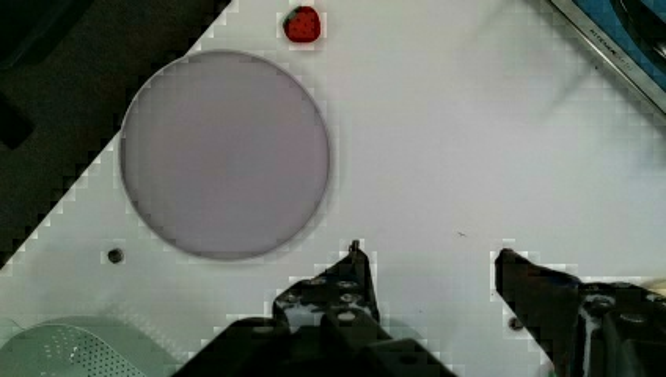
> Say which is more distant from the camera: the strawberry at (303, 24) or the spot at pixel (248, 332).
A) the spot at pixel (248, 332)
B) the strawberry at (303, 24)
B)
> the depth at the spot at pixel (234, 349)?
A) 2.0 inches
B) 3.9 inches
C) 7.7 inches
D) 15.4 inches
B)
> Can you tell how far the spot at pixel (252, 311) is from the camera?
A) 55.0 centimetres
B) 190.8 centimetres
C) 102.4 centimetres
A)
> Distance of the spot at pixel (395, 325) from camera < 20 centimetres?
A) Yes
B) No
B)
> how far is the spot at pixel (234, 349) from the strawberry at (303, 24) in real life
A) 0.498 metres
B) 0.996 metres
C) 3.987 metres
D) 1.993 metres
A)
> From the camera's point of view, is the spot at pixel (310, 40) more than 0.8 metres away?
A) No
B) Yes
A)
